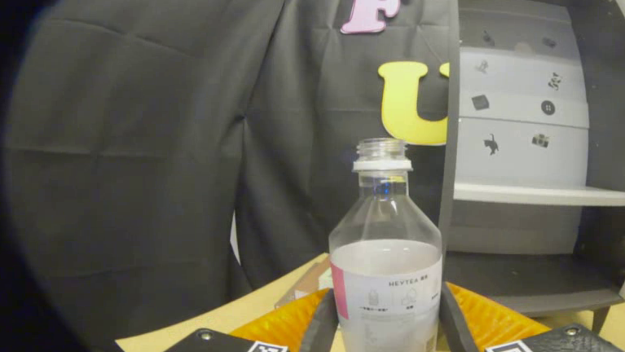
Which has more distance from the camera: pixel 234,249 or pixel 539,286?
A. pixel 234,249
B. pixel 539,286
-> A.
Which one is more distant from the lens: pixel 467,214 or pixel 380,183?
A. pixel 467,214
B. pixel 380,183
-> A.
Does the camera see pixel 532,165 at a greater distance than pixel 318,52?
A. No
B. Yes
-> A.
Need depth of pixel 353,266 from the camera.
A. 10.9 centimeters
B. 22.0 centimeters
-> A.
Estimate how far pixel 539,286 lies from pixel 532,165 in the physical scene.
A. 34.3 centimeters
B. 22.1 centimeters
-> A.
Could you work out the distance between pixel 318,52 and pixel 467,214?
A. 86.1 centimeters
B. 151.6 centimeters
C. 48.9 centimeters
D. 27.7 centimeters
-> A.
